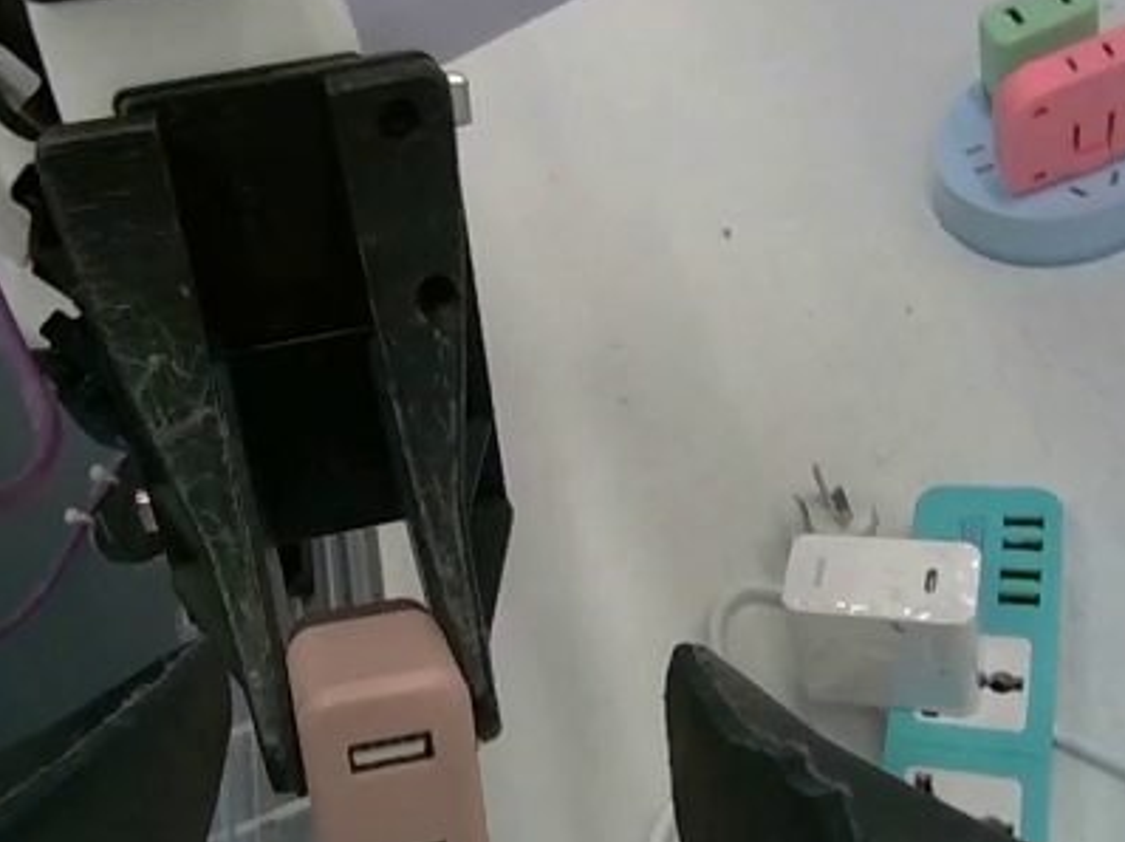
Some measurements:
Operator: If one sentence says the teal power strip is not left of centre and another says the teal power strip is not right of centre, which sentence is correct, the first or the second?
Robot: the first
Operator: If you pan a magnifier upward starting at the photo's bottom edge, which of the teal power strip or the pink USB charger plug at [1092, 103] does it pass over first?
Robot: the teal power strip
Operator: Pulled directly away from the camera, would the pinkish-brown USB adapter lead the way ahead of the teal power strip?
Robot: no
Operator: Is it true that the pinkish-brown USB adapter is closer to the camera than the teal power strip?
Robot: yes
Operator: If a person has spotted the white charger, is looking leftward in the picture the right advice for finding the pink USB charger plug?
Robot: no
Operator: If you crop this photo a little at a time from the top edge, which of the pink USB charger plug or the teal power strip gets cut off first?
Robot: the pink USB charger plug
